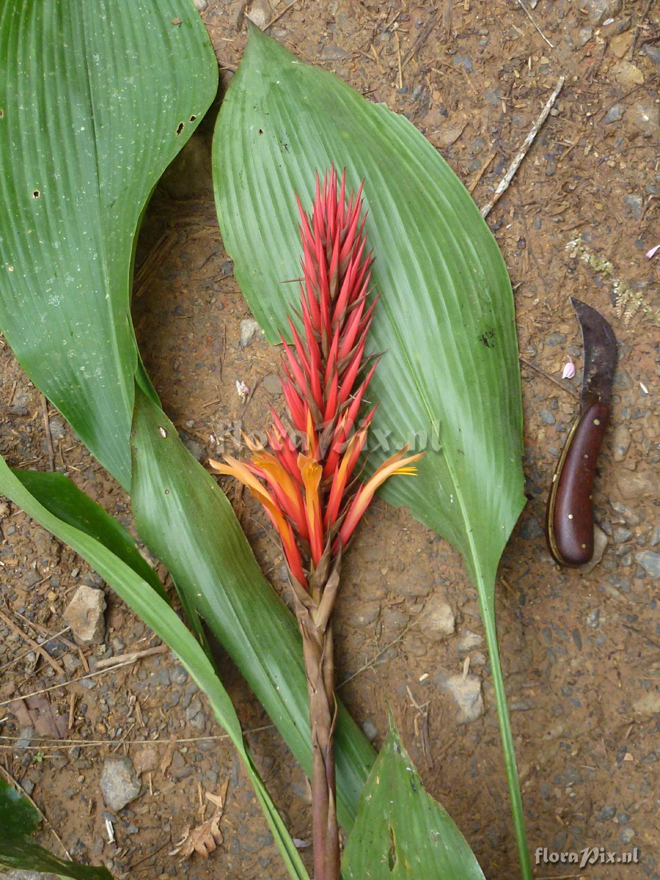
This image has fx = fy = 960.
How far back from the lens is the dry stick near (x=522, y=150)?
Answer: 26.2 inches
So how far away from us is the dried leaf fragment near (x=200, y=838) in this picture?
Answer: 24.8 inches
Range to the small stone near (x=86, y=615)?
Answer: 25.5 inches
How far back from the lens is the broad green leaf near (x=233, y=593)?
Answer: 24.0 inches
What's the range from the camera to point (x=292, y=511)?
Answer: 22.7 inches
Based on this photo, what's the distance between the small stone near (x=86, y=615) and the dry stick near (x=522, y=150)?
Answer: 17.3 inches
